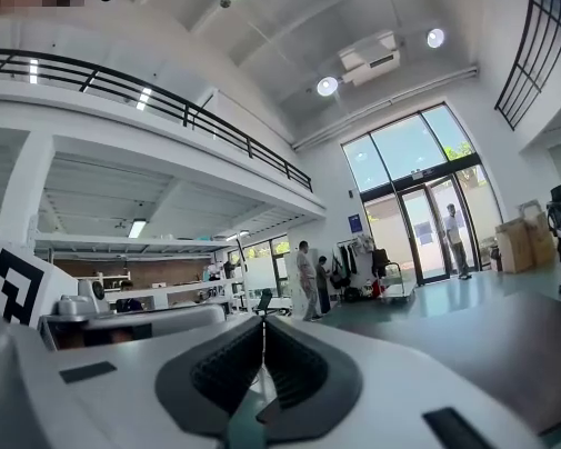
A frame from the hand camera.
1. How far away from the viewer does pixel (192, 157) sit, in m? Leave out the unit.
1.705
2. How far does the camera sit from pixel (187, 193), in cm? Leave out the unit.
258.6
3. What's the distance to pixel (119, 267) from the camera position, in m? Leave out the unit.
4.105
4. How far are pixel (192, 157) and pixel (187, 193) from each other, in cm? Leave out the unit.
109.1
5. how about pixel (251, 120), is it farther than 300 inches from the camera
No
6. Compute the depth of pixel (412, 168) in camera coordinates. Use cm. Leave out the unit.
383.7
